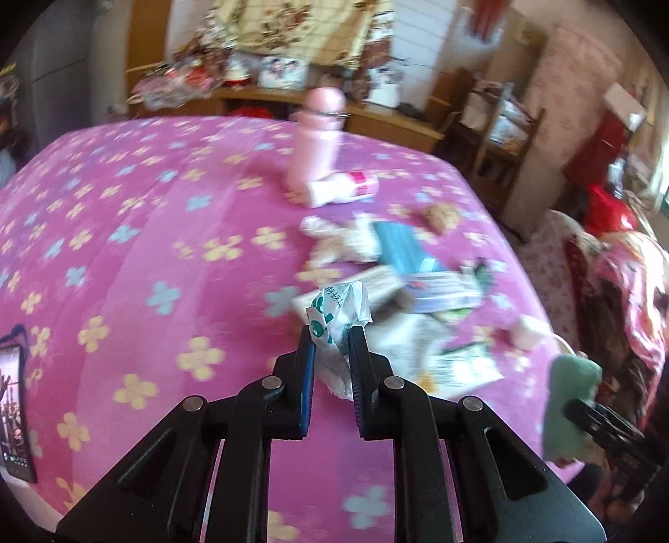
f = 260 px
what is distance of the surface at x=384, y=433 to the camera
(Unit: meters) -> 0.062 m.
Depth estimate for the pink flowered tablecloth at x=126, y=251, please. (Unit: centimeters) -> 24.5 cm.
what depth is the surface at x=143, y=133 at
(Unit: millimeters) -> 469 mm.
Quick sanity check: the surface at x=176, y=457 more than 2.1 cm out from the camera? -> Yep.
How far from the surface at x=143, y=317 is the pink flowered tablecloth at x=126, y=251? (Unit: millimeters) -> 108 mm.
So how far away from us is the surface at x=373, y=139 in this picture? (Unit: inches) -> 26.3 in.
